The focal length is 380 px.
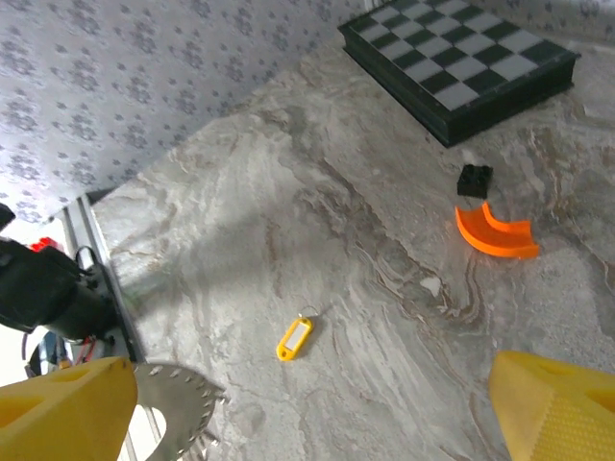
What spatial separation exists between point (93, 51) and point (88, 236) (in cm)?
29.7

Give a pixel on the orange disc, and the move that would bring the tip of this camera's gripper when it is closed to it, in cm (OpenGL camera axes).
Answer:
[495,233], offset (18.4, 3.3, -27.6)

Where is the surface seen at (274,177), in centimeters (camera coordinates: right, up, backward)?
(-5.0, 7.9, -55.0)

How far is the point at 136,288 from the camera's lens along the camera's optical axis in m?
0.505

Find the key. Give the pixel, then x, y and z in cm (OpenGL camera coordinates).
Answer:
(295,338), at (-1.4, -11.0, -38.4)

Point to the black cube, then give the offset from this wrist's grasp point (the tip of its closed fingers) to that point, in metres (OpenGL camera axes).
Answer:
[475,180], offset (0.181, 0.091, -0.316)

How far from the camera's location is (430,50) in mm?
542

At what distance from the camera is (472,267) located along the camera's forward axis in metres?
0.371

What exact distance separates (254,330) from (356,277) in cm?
12.6

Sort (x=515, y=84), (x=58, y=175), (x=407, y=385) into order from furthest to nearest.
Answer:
(x=58, y=175) > (x=515, y=84) > (x=407, y=385)

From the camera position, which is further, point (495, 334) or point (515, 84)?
point (515, 84)

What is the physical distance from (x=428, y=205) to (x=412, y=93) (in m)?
0.169

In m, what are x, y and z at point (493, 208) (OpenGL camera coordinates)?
(0.199, 0.024, -0.402)

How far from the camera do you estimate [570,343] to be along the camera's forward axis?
0.305 m

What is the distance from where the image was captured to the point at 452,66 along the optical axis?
1.648 feet

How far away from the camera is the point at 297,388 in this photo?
356mm

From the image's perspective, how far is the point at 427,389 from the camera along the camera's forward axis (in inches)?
12.57

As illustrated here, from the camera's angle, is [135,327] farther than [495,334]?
Yes

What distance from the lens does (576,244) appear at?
350mm

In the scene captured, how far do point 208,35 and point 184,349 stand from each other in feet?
1.810

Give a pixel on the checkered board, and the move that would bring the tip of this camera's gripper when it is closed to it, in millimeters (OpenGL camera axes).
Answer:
[461,58], offset (207, 271, -413)
